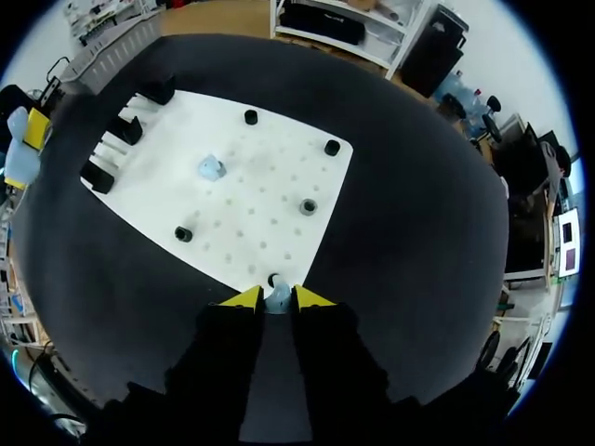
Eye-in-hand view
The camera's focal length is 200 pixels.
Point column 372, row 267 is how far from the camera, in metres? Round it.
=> Around 0.16 m.
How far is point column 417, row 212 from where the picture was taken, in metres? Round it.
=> Its depth is about 0.17 m.
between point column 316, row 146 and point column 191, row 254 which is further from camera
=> Looks like point column 316, row 146.
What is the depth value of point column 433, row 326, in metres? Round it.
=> It's 0.14 m away.
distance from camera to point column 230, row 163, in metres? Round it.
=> Estimated at 0.16 m.
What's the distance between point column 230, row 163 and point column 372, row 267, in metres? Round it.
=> Around 0.15 m.
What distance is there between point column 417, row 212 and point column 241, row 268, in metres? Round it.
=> About 0.18 m apart.
